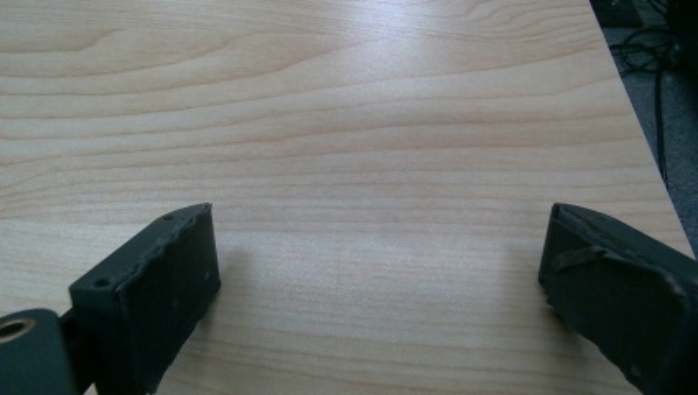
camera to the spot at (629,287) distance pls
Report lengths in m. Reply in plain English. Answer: Looks like 0.06 meters.
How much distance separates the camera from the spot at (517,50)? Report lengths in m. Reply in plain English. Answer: About 0.14 meters.
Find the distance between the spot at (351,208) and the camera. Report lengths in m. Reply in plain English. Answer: Looks like 0.11 meters.
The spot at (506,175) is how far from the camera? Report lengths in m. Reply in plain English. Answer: About 0.11 meters from the camera.
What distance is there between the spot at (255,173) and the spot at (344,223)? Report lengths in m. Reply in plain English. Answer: Roughly 0.03 meters.
